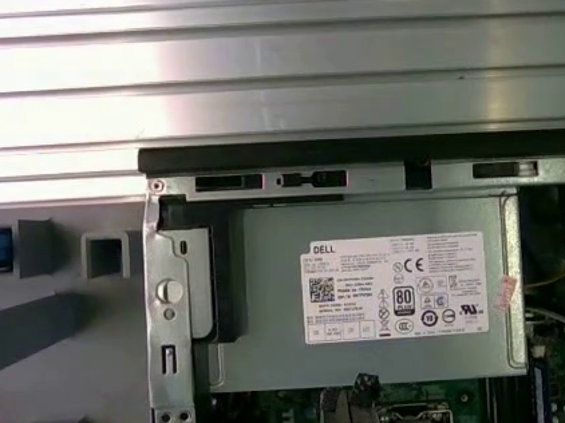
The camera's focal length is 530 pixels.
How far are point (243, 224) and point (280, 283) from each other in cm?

2.9

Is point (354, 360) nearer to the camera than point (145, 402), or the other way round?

point (354, 360)

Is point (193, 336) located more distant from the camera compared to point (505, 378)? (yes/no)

no

